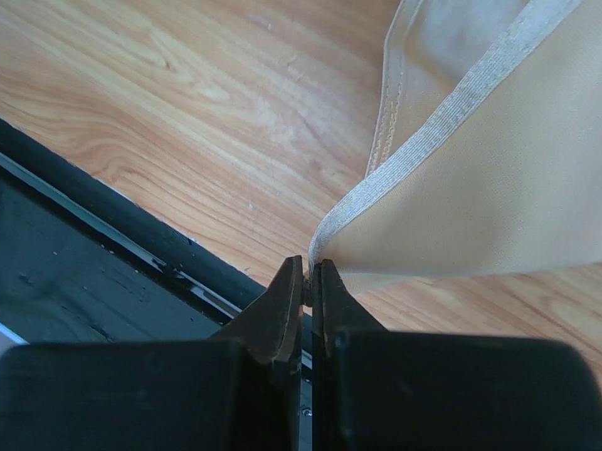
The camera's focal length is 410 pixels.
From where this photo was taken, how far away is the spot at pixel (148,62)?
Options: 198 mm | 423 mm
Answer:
198 mm
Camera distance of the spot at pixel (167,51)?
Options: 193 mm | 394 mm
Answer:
193 mm
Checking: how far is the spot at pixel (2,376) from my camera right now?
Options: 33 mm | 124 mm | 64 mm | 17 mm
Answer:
33 mm
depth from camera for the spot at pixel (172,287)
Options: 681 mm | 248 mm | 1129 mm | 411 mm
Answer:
248 mm
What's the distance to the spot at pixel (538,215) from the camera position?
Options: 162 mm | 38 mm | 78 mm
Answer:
162 mm
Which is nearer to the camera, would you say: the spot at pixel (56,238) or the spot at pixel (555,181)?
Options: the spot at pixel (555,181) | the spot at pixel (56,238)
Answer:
the spot at pixel (555,181)
